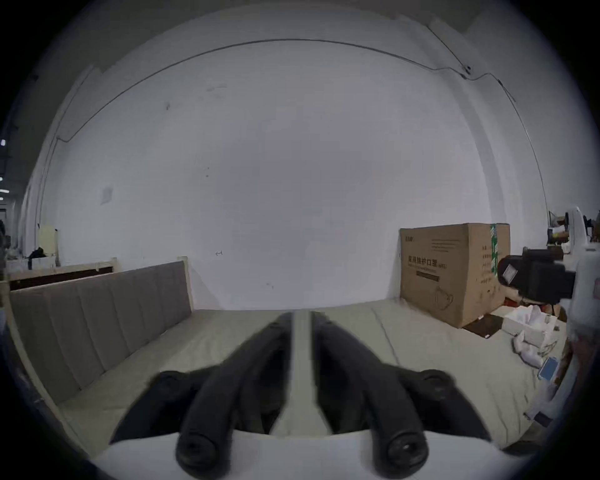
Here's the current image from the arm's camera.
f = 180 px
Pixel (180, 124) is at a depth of 107 cm.
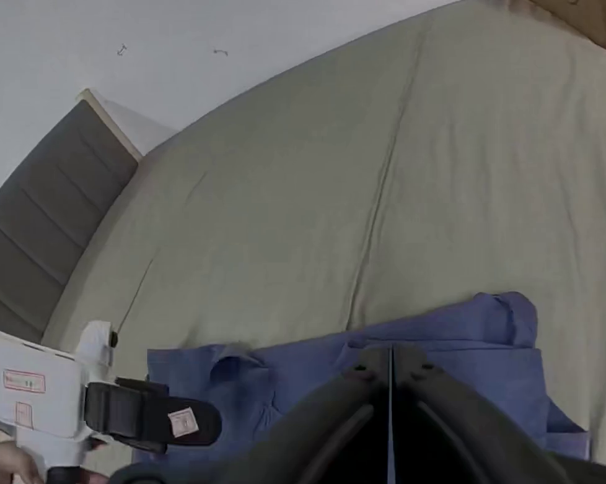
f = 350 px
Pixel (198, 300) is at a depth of 51 cm.
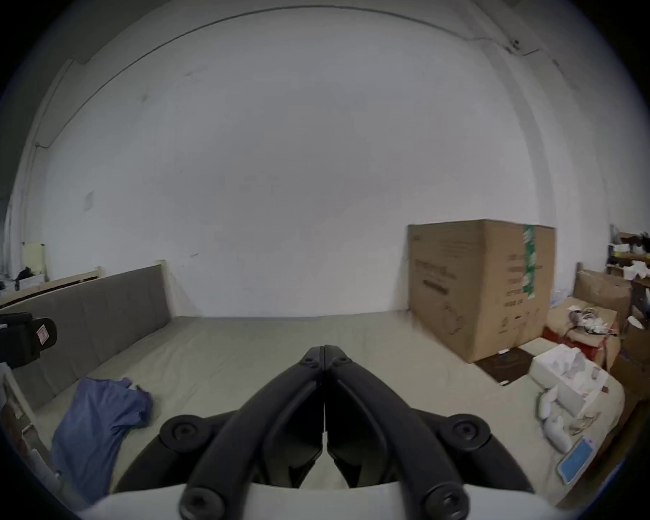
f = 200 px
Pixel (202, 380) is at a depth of 51 cm.
